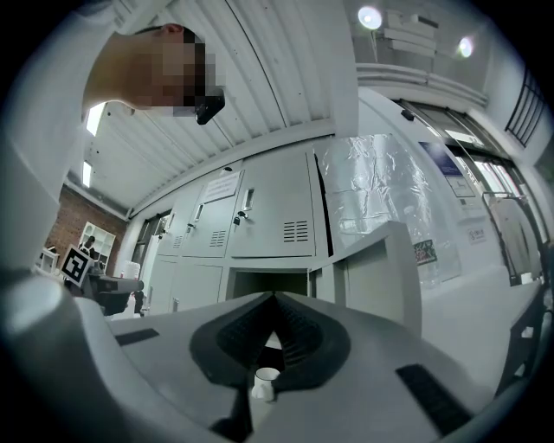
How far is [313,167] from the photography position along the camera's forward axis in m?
0.438

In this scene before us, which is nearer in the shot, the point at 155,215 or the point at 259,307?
the point at 259,307

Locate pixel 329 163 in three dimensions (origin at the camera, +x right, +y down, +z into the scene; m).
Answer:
(0.217, -0.257, 0.493)

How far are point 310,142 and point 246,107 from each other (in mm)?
782

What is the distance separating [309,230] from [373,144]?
533 millimetres

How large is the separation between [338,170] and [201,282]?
66.0 centimetres

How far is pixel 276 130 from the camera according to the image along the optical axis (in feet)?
4.392

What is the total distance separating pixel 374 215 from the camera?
344 mm

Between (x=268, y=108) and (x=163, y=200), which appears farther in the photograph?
(x=163, y=200)

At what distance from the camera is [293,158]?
1.622 feet

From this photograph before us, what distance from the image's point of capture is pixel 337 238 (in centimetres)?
35.5

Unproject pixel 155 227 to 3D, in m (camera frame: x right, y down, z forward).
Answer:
(-2.936, 0.053, 2.485)

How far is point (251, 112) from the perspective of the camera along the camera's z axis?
1136mm

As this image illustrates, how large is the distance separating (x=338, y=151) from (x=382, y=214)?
0.341 metres

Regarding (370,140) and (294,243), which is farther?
(370,140)

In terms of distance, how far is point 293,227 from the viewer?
0.368m

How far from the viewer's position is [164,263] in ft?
1.728

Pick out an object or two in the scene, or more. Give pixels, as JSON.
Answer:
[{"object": "cup", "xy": [262, 381]}]
